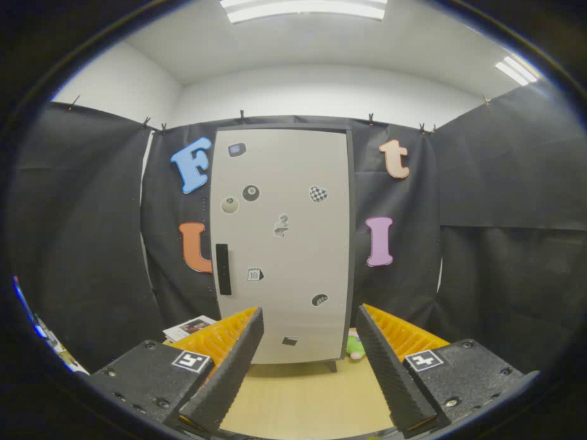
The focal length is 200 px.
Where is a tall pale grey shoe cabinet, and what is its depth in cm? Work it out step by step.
Position in the image: (283, 246)
Endpoints: (210, 245), (349, 247)
Size in the image = √((349 - 210)² + (247 - 245)²) = 139 px
Physical size ≈ 36.8 cm
Depth = focal length · physical size / size in the image = 200 · 36.8 / 139 = 52.9 cm
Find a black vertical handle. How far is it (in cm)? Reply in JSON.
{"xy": [223, 269], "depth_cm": 49.5}
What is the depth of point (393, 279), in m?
1.087
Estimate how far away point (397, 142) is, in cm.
106.0
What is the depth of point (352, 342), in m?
0.683
